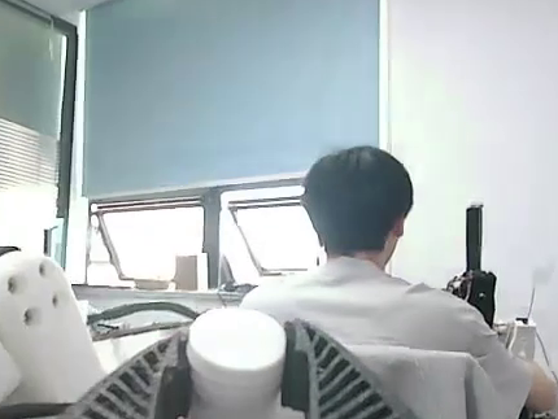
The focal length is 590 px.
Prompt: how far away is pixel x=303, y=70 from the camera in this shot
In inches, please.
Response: About 95.2 in.

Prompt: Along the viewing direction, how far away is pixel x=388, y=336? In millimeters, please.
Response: About 712 mm.

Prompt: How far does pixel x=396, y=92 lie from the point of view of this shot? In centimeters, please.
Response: About 211.1 cm.

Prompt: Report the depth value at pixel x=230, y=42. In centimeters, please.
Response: About 267.0 cm.

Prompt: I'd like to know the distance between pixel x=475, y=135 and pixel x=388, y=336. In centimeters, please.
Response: About 137.1 cm.

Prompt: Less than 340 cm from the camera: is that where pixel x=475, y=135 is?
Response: Yes.

